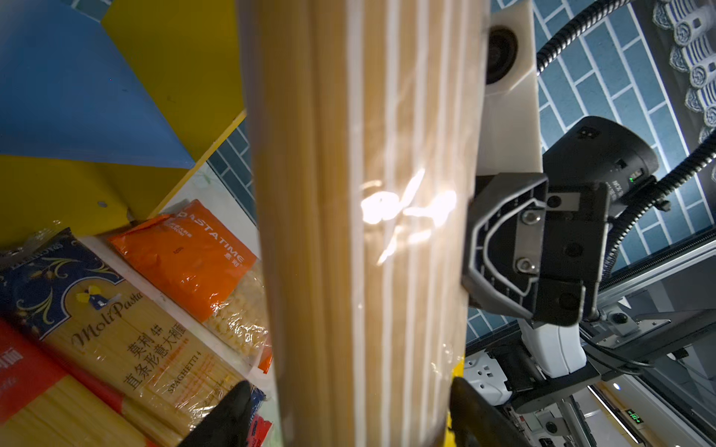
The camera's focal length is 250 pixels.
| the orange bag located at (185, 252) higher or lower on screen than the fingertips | higher |
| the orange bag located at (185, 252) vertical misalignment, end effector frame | down: 8.5 cm |
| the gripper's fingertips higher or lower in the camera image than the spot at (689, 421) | higher |
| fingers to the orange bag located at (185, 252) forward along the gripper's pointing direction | 26.1 cm |
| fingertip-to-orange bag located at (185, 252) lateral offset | left: 23.2 cm |
